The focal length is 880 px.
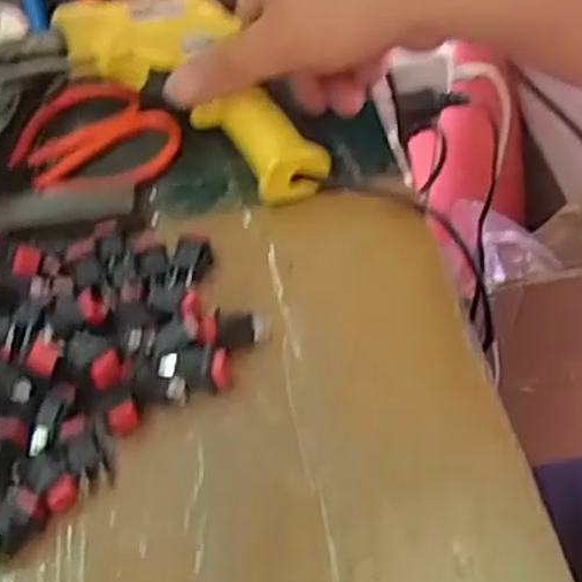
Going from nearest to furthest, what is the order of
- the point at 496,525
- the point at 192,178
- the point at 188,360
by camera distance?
the point at 496,525 < the point at 188,360 < the point at 192,178

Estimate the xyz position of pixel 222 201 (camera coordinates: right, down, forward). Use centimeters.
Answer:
(-3.1, -4.1, 40.2)

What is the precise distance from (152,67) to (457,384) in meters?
0.215

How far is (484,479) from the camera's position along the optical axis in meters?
0.302

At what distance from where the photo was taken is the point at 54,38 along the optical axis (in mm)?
429

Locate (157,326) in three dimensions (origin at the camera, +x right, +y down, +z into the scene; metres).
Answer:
(-0.052, 0.014, 0.344)

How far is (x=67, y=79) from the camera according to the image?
44.4cm

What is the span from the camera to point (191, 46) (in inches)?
17.30

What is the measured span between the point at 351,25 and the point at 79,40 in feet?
0.445

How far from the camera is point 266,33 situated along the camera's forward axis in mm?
397

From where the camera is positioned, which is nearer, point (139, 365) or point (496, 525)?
point (496, 525)

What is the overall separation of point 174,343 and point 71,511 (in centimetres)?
7.2

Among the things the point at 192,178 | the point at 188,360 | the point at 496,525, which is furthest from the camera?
the point at 192,178

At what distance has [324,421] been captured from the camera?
1.056 ft

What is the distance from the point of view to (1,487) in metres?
0.300

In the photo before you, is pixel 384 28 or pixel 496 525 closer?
pixel 496 525

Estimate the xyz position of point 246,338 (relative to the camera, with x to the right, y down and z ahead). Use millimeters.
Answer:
(-17, 18, 342)

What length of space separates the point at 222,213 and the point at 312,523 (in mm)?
155

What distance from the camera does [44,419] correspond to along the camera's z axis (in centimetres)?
31.9

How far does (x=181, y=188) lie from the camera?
0.416 meters

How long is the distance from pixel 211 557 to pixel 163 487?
0.032 metres
